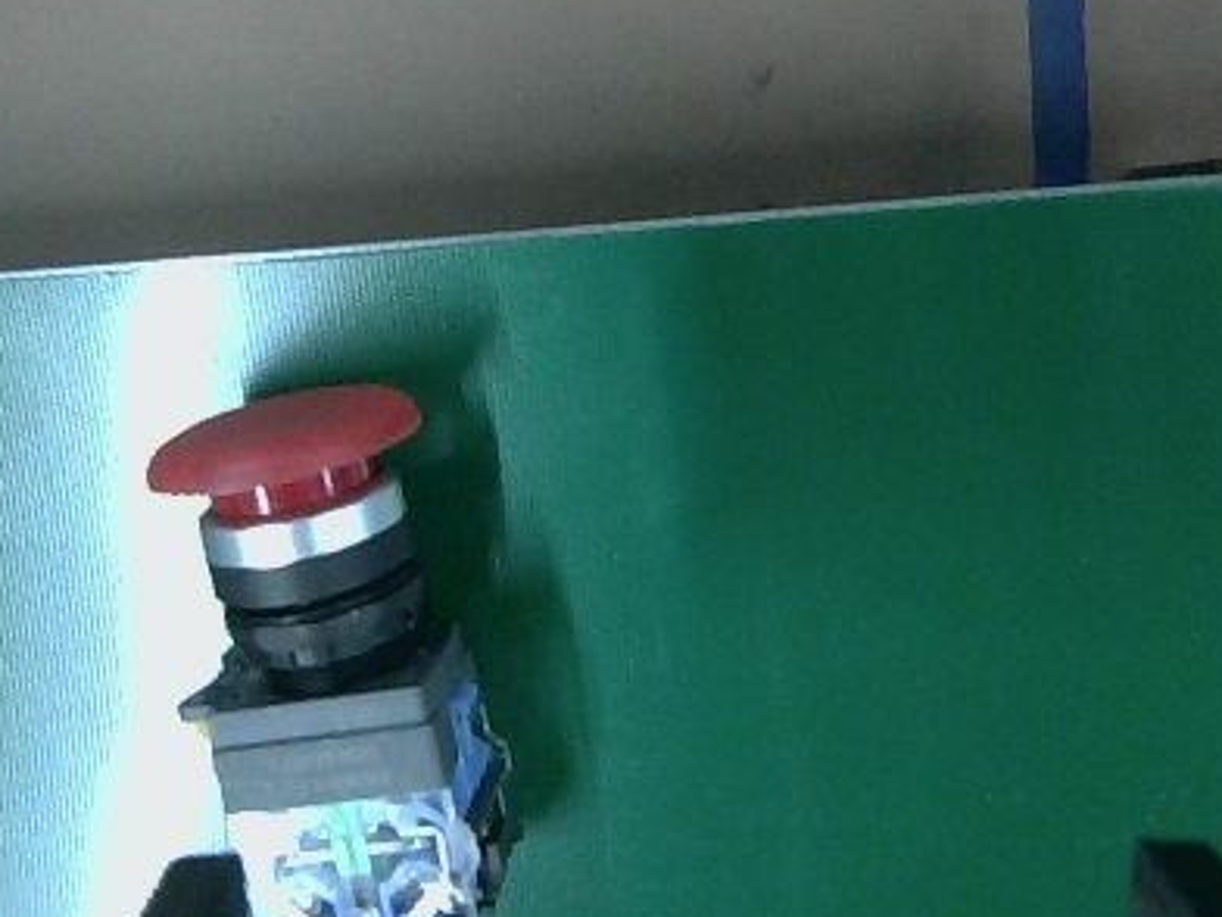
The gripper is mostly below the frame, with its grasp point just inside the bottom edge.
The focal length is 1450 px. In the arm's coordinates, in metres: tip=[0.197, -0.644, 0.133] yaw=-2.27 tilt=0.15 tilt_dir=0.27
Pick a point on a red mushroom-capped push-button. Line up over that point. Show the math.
Red mushroom-capped push-button: pixel (294, 453)
Where the gripper would land: (703, 720)
Offset right in the image ≈ -0.056 m
Offset up in the image ≈ 0.045 m
Image right, in the arm's axes = (cos(yaw), sin(yaw)) = (cos(-2.27), sin(-2.27)) = (-0.644, -0.765)
Image up, in the arm's axes = (-sin(yaw), cos(yaw)) = (0.765, -0.644)
Move = offset right * image right + offset up * image up = -0.056 * (-0.644, -0.765) + 0.045 * (0.765, -0.644) = (0.070, 0.014) m
Target = tip + move = (0.197, -0.644) + (0.070, 0.014) = (0.267, -0.630) m
Distance to move = sqrt(0.070^2 + 0.014^2) = 0.071 m
Already lined up (within 0.02 m)? 0.071 >= 0.02, so no
